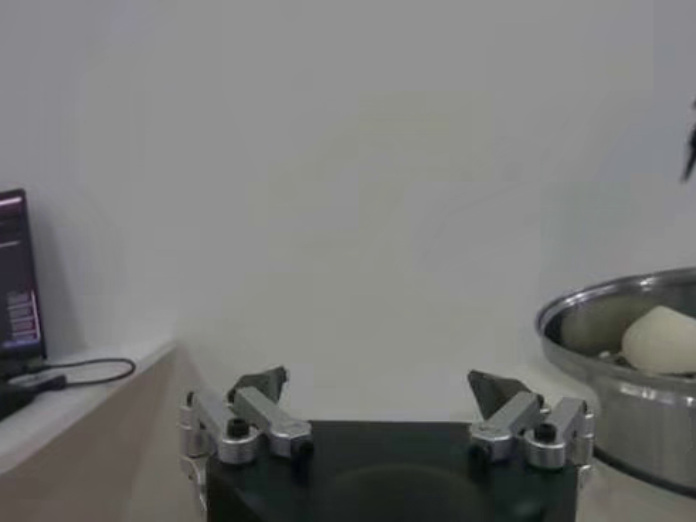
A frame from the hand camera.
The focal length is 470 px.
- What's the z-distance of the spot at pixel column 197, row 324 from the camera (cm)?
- 72 cm
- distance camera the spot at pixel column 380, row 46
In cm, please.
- 66 cm
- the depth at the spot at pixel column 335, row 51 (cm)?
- 67 cm
